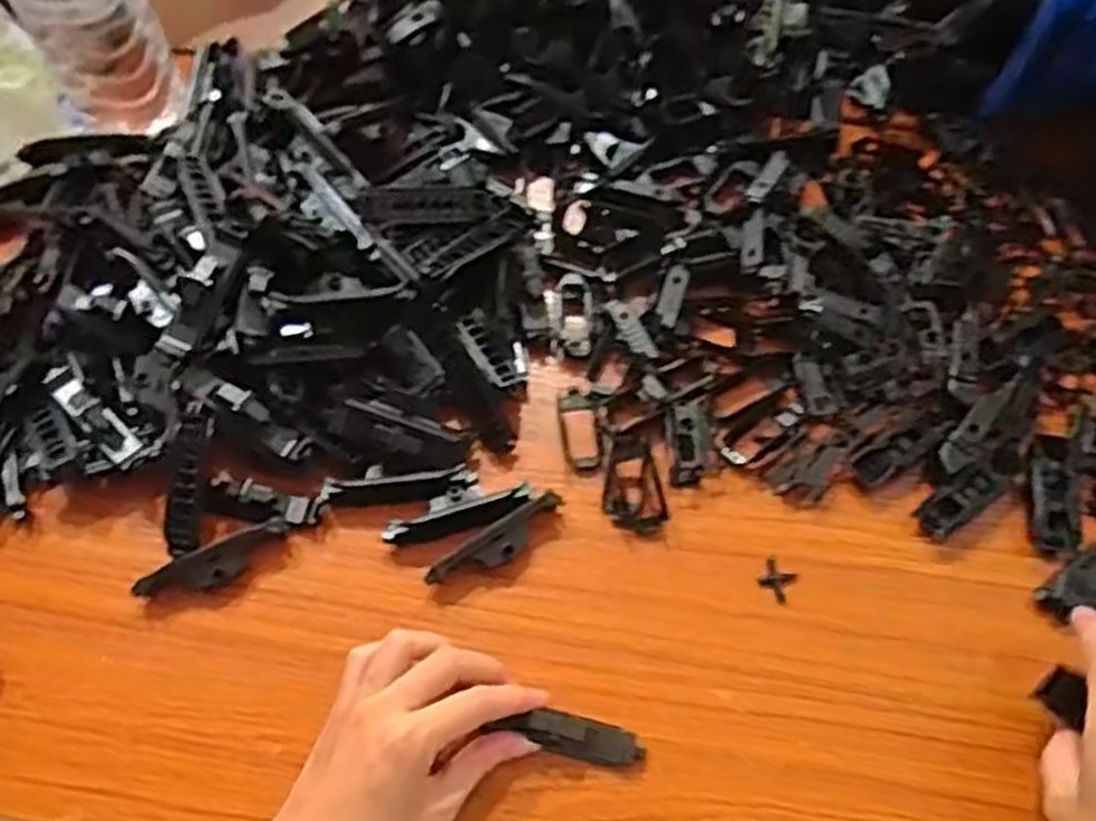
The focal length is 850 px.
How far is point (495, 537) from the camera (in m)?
0.430
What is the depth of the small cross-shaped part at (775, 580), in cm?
43.5
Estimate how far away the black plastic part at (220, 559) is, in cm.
43.9
